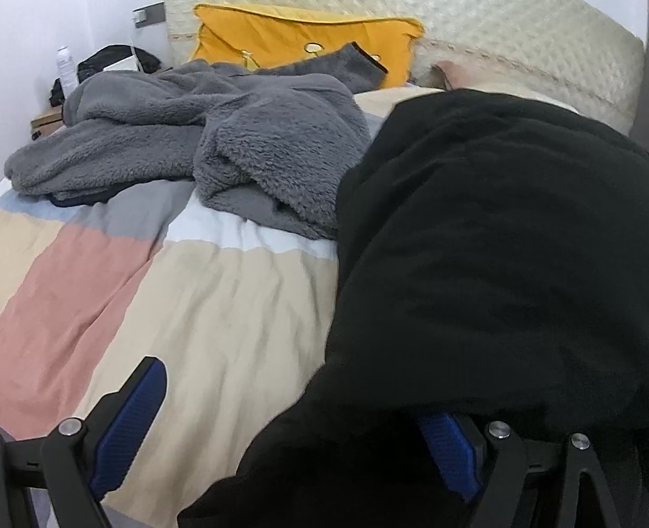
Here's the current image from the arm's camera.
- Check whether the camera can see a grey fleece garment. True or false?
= True
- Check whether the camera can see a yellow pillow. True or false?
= True
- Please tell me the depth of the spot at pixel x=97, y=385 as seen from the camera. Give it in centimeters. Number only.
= 17.6
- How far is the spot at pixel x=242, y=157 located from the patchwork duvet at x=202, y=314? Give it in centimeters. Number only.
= 16.1
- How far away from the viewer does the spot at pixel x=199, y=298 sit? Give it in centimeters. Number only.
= 25.1
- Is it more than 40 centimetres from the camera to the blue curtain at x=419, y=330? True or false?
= Blue curtain not found
